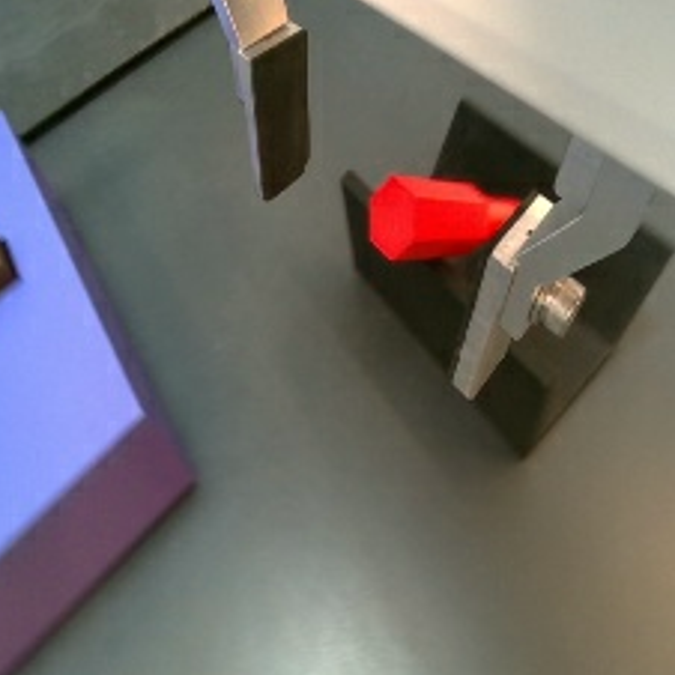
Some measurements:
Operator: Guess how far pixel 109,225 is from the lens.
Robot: Roughly 31.8 centimeters
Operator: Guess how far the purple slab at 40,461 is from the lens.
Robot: Roughly 17.6 centimeters
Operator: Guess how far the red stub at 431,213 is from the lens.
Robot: Roughly 16.9 centimeters
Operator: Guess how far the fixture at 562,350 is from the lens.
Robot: Roughly 21.3 centimeters
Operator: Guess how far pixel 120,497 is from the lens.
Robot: Roughly 19.0 centimeters
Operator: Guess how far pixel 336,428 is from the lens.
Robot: Roughly 22.2 centimeters
